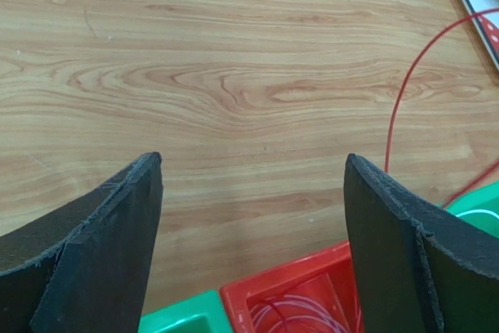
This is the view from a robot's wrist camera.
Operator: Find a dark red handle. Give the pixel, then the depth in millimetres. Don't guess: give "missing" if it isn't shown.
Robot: missing
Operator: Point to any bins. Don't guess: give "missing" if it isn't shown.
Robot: <302, 296>
